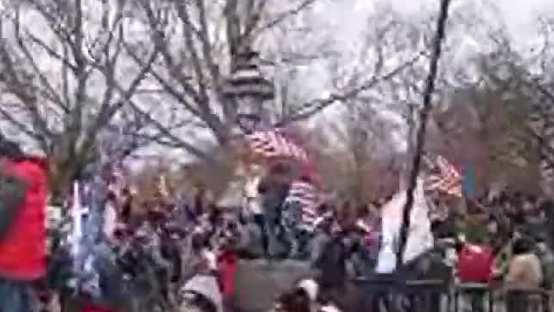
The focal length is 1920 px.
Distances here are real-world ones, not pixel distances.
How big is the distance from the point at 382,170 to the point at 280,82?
20153 mm

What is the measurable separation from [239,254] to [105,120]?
109 feet

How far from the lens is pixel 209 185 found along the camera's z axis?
1909 inches

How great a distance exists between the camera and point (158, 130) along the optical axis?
49505 millimetres

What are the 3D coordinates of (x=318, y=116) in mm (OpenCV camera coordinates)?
(1228, -1178, 56917)

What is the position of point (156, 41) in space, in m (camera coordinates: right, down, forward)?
(-2.88, -2.74, 45.93)

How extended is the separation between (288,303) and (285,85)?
139 feet

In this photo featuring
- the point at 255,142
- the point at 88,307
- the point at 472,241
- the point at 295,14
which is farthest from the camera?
the point at 295,14

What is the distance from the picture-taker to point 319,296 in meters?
10.8

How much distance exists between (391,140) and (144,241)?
49.7 metres

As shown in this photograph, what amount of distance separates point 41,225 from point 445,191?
768 cm

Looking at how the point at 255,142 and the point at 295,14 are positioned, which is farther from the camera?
the point at 295,14

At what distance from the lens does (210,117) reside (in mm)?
44910

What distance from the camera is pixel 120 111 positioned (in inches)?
1982

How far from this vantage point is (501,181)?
68379 millimetres

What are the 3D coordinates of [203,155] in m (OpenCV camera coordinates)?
(-1.82, -0.02, 47.41)

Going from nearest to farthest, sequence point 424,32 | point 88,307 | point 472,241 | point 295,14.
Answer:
point 88,307 → point 472,241 → point 295,14 → point 424,32

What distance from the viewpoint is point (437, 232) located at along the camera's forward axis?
23.0 meters

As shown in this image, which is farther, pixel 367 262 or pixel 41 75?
pixel 41 75

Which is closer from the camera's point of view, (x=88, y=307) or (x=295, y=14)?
(x=88, y=307)

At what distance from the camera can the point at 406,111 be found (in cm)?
6798

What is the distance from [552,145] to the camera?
2674 inches

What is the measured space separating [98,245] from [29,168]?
7943 millimetres
